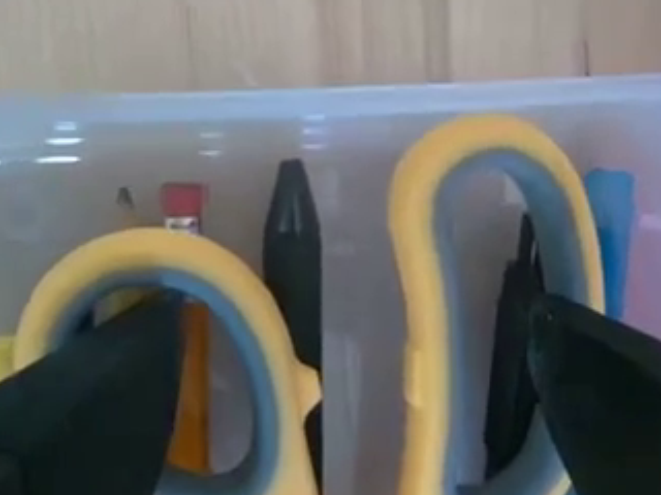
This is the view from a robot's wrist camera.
Query: To make space for a caption beside the red eraser at (x=180, y=211), away from the black pen at (x=294, y=254), should the image be padded on the left or right edge?
Result: Left.
Query: Where would you grab the blue pen at (x=608, y=213), its left or right side, to pull it out toward the nearest side edge of the image?
Result: Right.
Query: To slide the blue pen at (x=608, y=213) away from the black pen at (x=294, y=254), which way do I push it, left or right, from the camera's view?
Result: Right.
Query: For someone behind the camera facing the same way, is the red eraser at (x=180, y=211) on their left-hand side?
Result: Yes.
